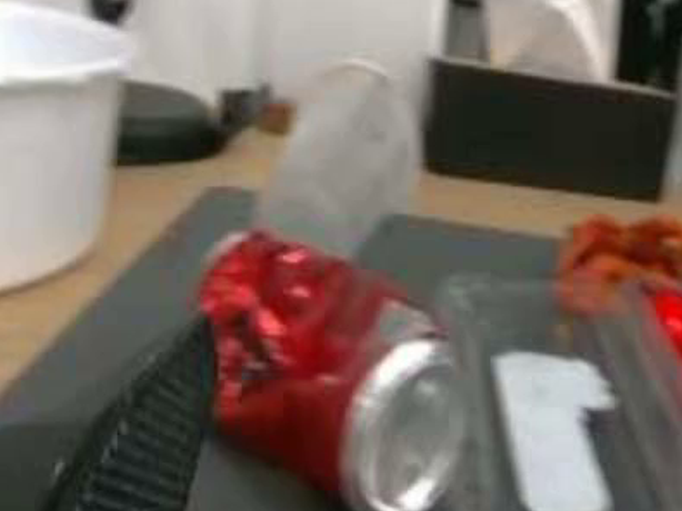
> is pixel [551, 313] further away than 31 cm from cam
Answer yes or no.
yes
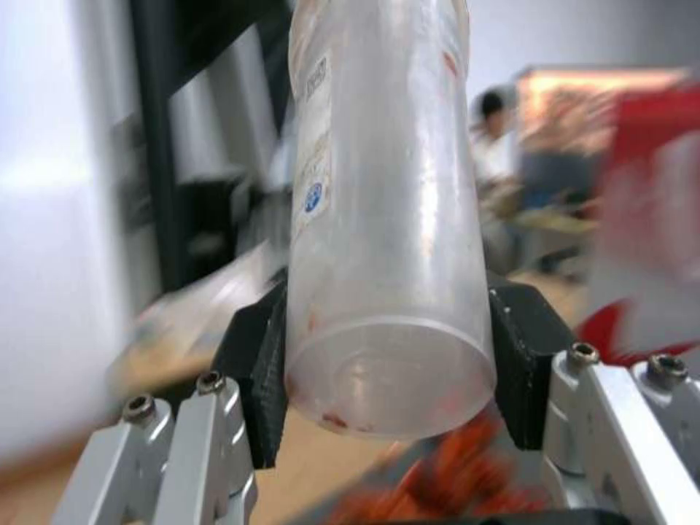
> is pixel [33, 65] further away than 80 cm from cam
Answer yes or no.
no
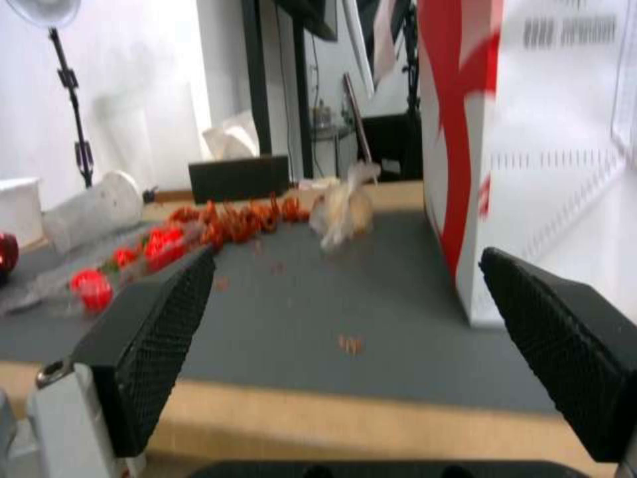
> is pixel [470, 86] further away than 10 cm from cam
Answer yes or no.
yes
